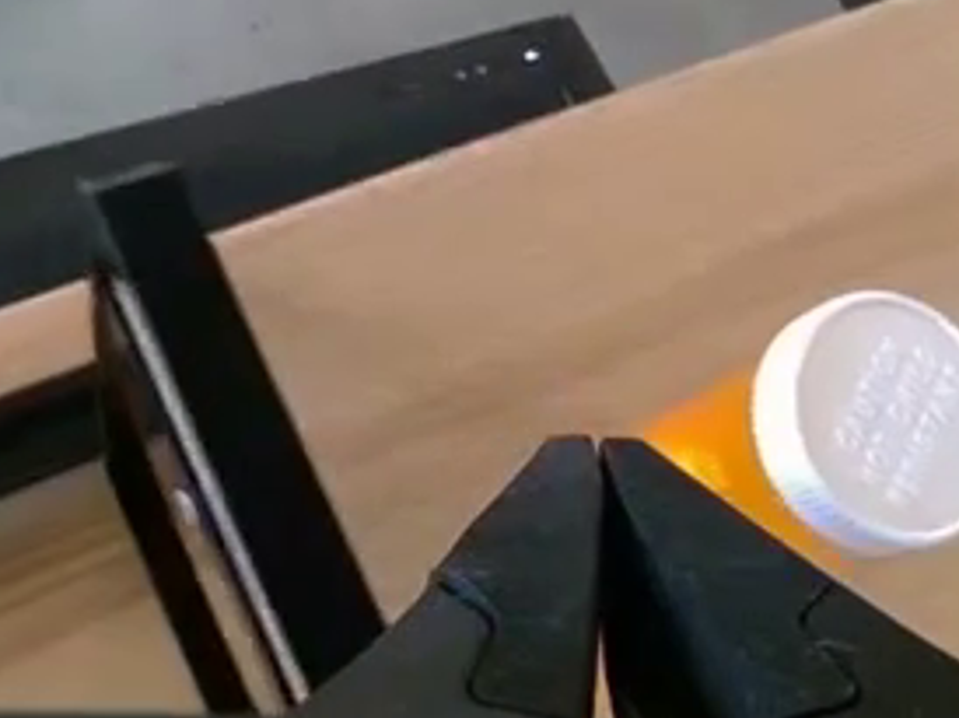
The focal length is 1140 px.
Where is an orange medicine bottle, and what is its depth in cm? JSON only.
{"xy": [841, 443], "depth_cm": 11.2}
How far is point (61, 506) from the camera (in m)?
0.28
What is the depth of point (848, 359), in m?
0.12
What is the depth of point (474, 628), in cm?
6.8
